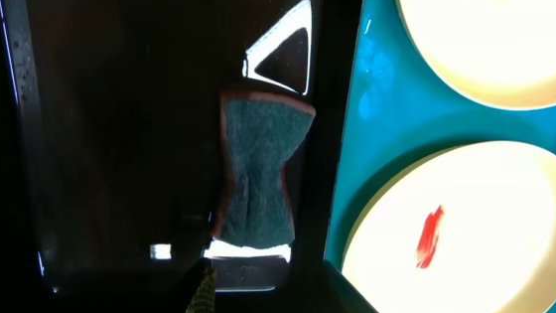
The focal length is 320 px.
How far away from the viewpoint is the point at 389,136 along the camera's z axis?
8.52 inches

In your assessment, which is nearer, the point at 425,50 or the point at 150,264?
the point at 425,50

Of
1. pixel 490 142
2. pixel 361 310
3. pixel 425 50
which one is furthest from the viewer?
pixel 490 142

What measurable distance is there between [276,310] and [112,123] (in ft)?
0.546

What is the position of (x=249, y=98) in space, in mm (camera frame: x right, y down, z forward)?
(-15, -30, 168)

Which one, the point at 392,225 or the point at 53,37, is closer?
the point at 53,37

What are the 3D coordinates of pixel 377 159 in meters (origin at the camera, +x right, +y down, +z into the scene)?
(0.067, 0.002, 0.220)

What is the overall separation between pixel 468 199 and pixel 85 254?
0.884ft

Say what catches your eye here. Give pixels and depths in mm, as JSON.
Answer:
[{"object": "black tray", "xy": [95, 130], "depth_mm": 185}]

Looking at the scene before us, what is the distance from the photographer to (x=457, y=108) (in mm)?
218

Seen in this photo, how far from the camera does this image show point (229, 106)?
0.169m

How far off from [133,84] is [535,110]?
263mm

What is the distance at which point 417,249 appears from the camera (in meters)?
0.244

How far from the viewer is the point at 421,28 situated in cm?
18.8

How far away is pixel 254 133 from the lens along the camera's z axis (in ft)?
0.568

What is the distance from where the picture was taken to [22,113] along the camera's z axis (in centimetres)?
17.5

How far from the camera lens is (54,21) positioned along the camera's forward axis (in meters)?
0.165

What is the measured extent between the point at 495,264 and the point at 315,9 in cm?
24.0
